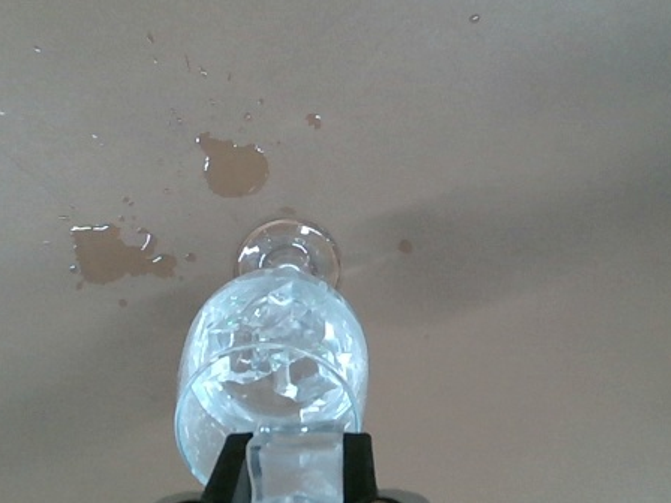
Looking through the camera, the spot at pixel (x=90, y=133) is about 36 centimetres away.
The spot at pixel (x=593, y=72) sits 36 centimetres from the camera.
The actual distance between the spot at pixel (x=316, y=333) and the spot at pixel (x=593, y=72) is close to 26 centimetres.
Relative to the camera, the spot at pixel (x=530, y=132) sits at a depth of 37 centimetres.
